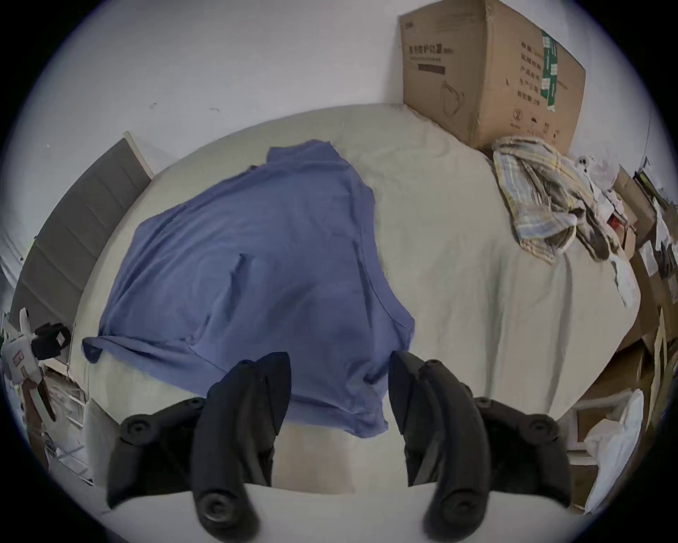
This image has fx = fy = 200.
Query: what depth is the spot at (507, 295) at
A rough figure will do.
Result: 18 cm
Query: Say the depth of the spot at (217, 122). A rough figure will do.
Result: 70 cm
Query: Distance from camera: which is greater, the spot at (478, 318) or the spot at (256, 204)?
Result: the spot at (256, 204)
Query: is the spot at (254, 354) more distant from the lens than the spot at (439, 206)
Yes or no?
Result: no
